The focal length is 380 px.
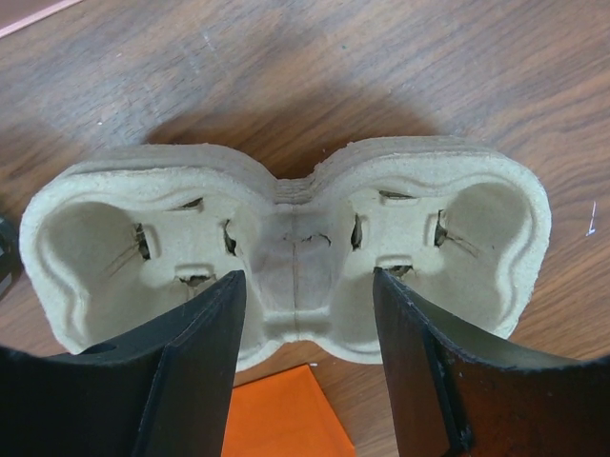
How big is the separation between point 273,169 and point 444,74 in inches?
4.11

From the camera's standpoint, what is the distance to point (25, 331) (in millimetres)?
249

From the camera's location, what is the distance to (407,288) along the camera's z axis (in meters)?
0.122

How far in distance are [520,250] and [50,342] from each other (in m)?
0.293

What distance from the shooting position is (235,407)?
26.6 cm

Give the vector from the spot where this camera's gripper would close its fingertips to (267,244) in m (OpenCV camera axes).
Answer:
(-0.017, -0.014, 0.004)

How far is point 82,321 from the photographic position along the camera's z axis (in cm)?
16.3

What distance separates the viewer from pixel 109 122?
0.194m

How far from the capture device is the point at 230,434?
0.245 m

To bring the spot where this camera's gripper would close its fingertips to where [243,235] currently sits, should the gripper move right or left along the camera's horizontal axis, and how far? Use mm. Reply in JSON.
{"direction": "left", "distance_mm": 30}

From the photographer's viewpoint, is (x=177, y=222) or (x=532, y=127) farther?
(x=532, y=127)

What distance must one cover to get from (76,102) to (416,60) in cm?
17.5

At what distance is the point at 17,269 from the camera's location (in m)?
0.211

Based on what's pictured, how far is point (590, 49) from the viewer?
0.194 meters

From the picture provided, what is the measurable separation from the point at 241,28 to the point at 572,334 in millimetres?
311

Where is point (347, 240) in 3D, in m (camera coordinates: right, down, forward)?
(0.017, 0.003, 0.185)

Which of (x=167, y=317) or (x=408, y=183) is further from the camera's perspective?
(x=408, y=183)

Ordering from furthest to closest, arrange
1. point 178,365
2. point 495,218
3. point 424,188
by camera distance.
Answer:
point 495,218
point 424,188
point 178,365

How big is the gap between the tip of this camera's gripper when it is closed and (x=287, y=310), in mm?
24

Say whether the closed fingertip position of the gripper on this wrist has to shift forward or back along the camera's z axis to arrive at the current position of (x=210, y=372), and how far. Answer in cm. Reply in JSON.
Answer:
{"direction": "back", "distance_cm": 5.0}

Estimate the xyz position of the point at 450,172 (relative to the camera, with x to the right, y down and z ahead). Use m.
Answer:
(0.052, -0.023, 0.141)

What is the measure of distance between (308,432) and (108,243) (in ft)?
0.558

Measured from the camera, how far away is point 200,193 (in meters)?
0.137

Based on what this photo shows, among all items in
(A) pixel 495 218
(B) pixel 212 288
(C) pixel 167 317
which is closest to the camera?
(C) pixel 167 317

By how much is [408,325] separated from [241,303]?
2.66 inches

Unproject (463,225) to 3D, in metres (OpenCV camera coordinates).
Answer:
(0.075, -0.005, 0.186)

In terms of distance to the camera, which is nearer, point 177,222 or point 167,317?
point 167,317
